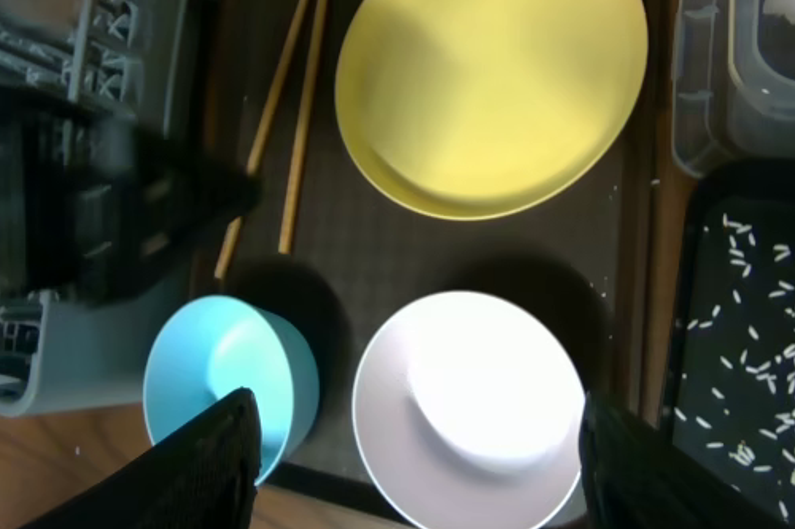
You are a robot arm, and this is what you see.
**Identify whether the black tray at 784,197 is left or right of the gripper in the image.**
Right.

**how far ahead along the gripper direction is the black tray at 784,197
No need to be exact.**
0.16 metres.

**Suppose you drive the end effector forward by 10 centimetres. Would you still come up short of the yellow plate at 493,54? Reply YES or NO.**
YES.

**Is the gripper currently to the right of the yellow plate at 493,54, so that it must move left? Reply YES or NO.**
NO.

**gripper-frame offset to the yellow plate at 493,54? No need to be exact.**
0.05 metres right, 0.05 metres up, 0.26 metres forward.

